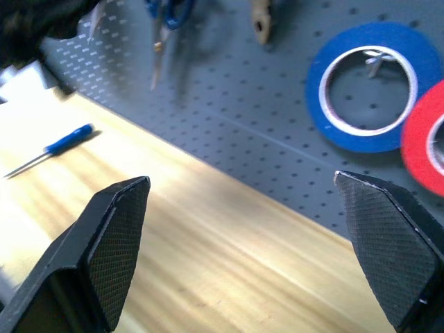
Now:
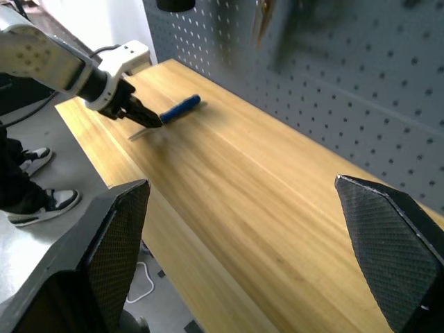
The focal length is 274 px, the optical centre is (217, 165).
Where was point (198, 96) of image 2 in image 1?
[91, 125]
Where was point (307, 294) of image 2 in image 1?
[209, 319]
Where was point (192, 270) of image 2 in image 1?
hidden
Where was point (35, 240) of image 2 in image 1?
out of view
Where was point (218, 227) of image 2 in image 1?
hidden
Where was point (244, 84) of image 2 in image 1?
[140, 113]
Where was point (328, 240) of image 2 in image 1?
[226, 261]
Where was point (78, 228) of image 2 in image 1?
on the gripper
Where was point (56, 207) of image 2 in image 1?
out of view
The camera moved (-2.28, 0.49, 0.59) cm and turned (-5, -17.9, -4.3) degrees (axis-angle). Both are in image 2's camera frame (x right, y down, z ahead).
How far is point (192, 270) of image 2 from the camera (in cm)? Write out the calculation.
Match in image 1: hidden, so can't triangulate
Depth ≈ 30.4 cm
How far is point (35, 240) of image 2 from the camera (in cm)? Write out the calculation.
Match in image 1: out of view, so can't triangulate
Depth ≈ 118.3 cm
